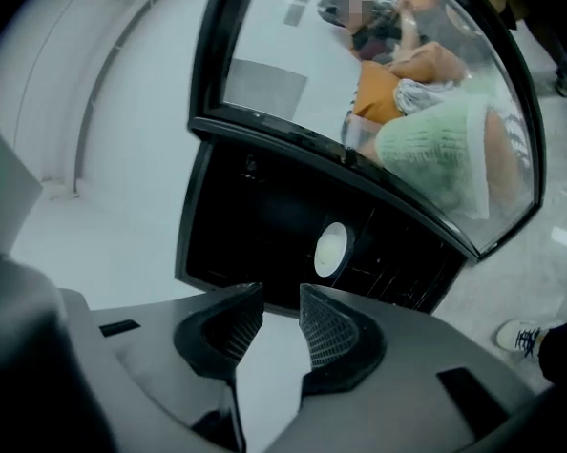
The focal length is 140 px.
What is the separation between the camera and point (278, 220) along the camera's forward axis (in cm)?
48.7

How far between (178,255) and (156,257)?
65.6 centimetres

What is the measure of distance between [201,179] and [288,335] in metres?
0.773

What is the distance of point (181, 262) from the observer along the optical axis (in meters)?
0.295

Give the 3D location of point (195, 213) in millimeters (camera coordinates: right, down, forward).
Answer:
(-182, -26, 267)

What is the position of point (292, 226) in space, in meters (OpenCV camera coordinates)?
(0.031, 0.000, 0.498)

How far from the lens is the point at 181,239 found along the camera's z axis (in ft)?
0.922

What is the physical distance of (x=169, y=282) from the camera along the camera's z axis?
620 millimetres

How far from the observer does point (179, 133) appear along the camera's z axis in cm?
57.6

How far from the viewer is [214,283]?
33.2 cm

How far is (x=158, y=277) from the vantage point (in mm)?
611

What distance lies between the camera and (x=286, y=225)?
0.495 metres

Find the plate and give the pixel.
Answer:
[331,249]
